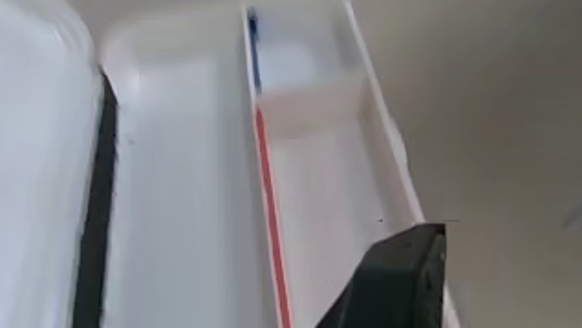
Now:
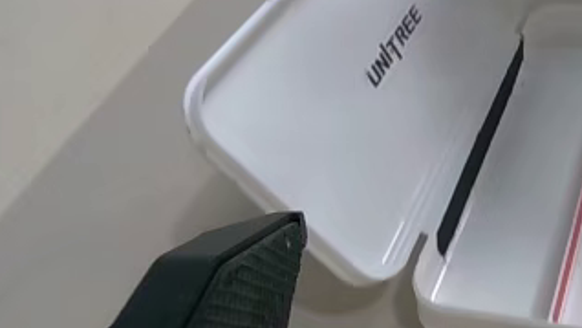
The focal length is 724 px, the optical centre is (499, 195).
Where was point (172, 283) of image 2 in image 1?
on the gripper
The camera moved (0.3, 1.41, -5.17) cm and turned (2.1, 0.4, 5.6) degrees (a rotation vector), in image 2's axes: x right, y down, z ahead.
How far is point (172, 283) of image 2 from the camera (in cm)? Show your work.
In image 1: it moves with the camera, so can't triangulate
Depth ~ 7.2 cm
